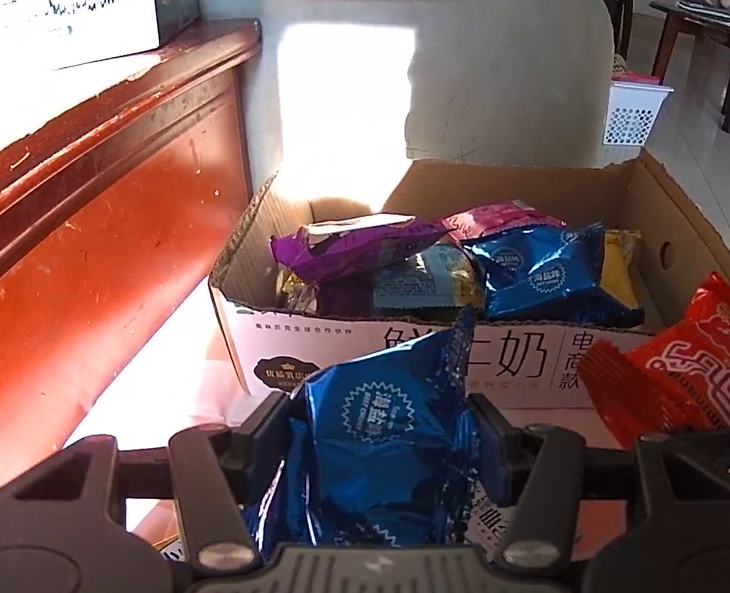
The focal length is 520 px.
How far back is the cardboard box near 692,225 relative to the red-brown wooden cabinet near 37,267, as seen by the camera?
[a] 2.2 cm
[b] 4.6 cm
Answer: [b]
For my depth test, please say which of pixel 65,148 and the blue snack bag near 385,441 is the farther object.
[a] pixel 65,148
[b] the blue snack bag near 385,441
Answer: [a]
Estimate the camera's range to pixel 422,323.
[a] 7.1 cm
[b] 3.8 cm
[c] 13.3 cm
[d] 24.9 cm
Answer: [d]
What is the depth value of pixel 627,78?
[a] 127.2 cm
[b] 70.6 cm
Answer: [a]
Estimate the distance from the camera to pixel 521,137.
[a] 8.3 cm
[b] 13.9 cm
[c] 23.2 cm
[d] 38.8 cm
Answer: [d]
Please report the distance between the lens and pixel 565,138.
[a] 22.5 cm
[b] 64.0 cm
[c] 37.9 cm
Answer: [c]
Tell me if pixel 393,13 is beyond 58 cm from the camera.
[a] Yes
[b] No
Answer: [b]
